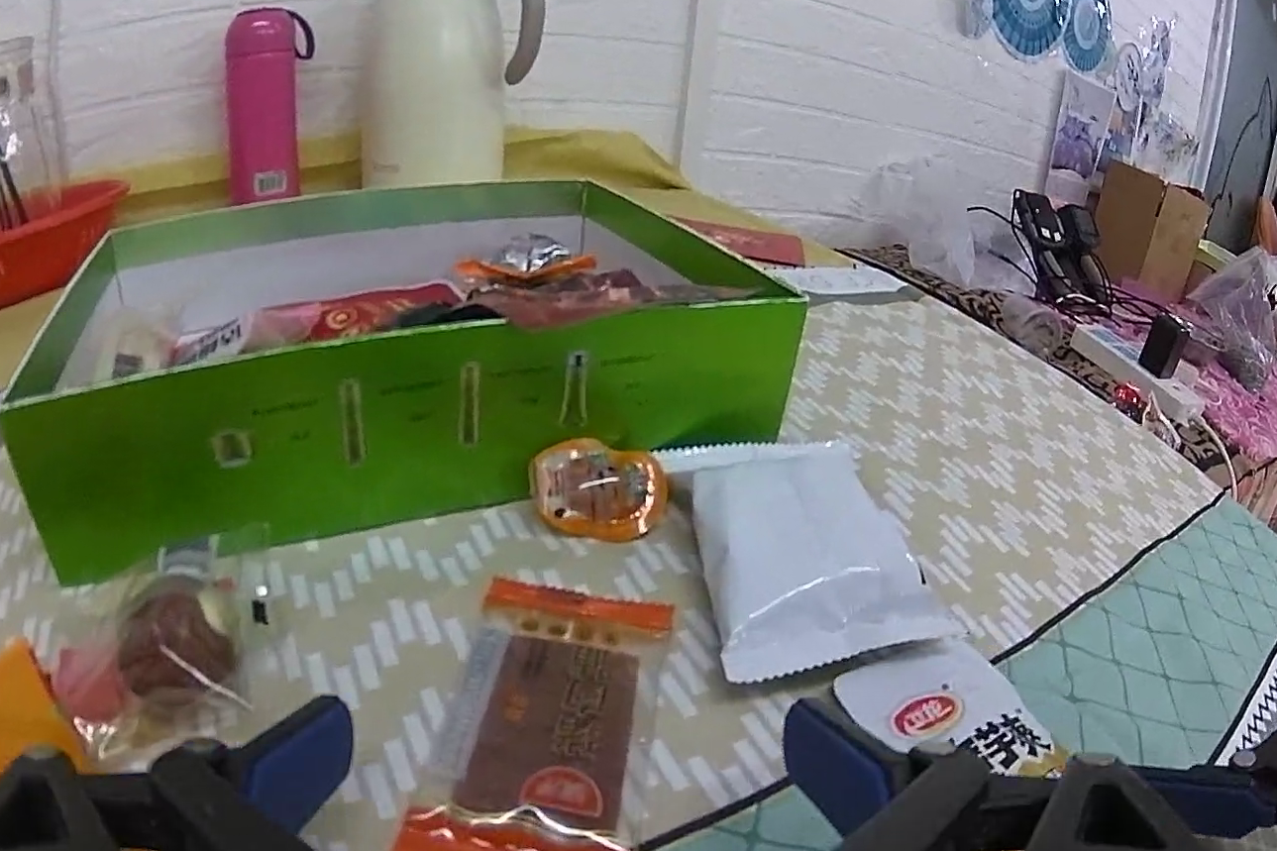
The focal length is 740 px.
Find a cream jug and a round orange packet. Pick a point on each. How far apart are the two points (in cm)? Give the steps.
Cream jug: pixel (445, 67), depth ≈ 52.8 cm
Round orange packet: pixel (598, 488), depth ≈ 24.6 cm
Difference across the image ≈ 39.2 cm
Depth difference = 52.8 − 24.6 = 28.2 cm
Total distance = √(difference across the image² + depth difference²) = √(39.2² + 28.2²) = 48.3 cm
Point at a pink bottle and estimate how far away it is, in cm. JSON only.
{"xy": [262, 107], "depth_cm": 51.2}
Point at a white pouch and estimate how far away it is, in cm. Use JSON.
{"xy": [816, 553], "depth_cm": 21.1}
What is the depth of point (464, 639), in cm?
20.7
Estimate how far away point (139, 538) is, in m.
0.204
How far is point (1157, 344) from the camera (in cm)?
64.4
